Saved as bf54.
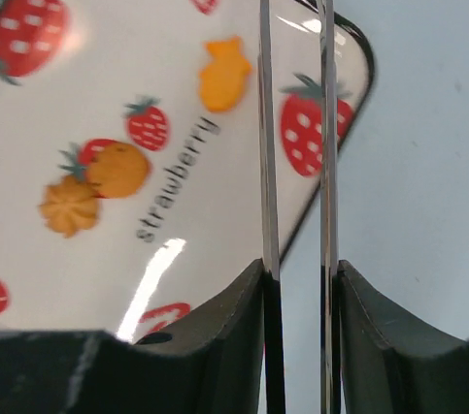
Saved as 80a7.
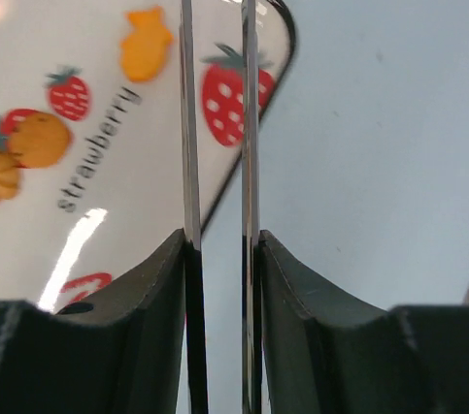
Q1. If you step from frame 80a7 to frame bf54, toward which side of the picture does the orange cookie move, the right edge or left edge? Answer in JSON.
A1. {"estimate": "right edge"}

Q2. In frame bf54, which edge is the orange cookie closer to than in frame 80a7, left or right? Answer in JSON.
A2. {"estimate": "right"}

